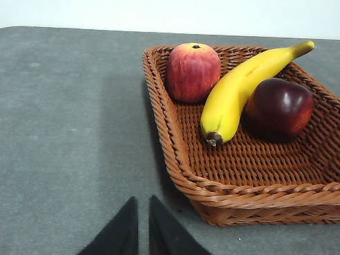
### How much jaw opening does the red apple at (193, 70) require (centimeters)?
6.7

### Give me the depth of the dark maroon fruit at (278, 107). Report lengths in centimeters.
31.9

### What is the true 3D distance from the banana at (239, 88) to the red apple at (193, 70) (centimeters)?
5.7

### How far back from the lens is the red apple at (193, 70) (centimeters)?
37.7

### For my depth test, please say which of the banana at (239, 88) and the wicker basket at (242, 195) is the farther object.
banana

